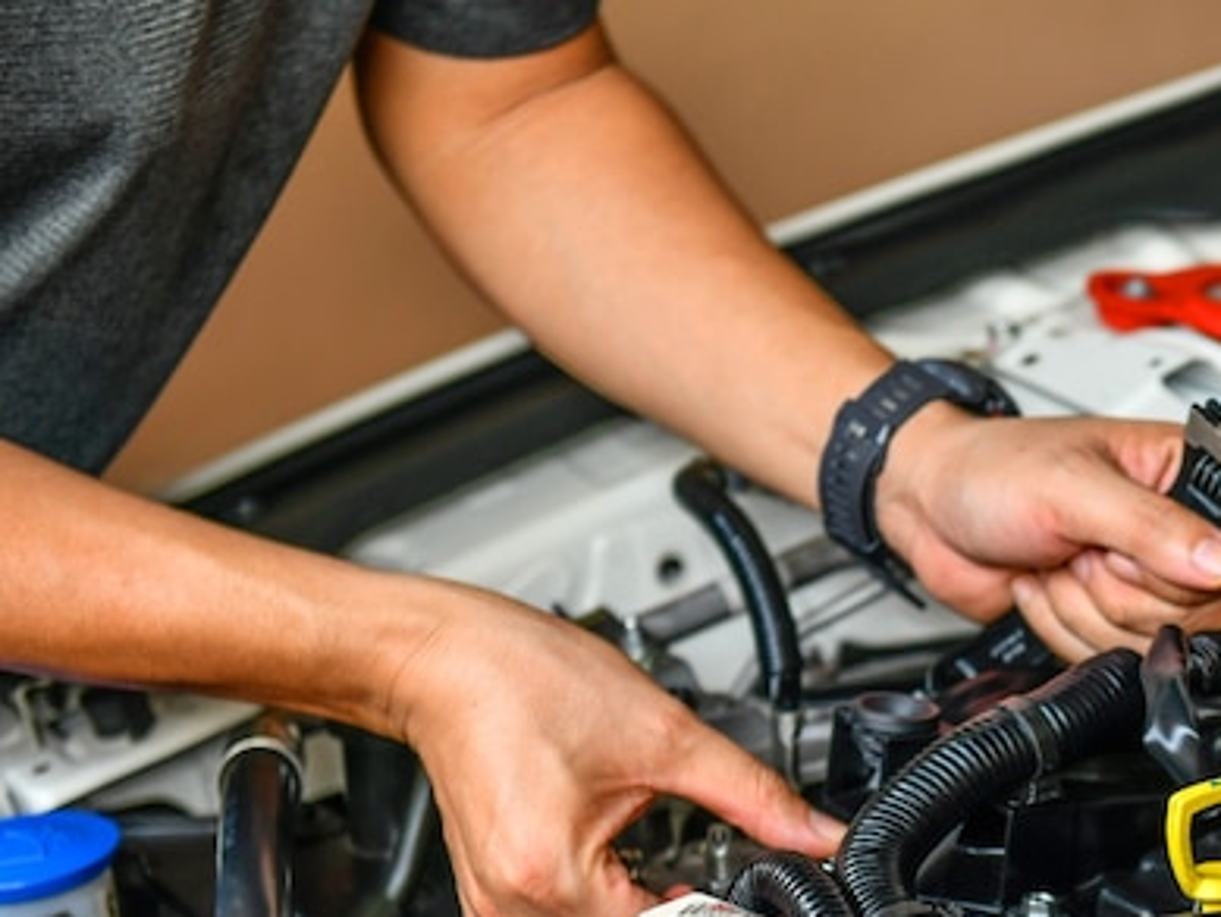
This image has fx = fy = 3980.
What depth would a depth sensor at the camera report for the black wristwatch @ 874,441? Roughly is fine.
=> 150 cm
